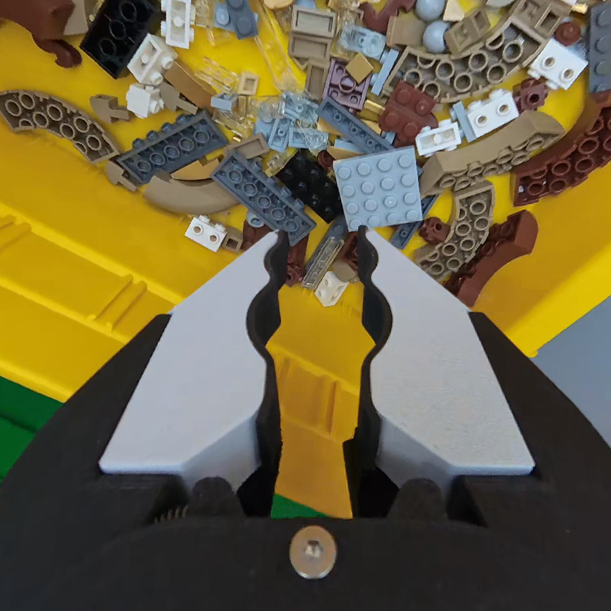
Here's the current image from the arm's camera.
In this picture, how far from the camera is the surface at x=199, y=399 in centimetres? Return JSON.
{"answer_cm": 7.7}
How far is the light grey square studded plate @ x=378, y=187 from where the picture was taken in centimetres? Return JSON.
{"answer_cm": 16.0}
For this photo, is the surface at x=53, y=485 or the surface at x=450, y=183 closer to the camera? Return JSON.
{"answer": "surface at x=53, y=485"}
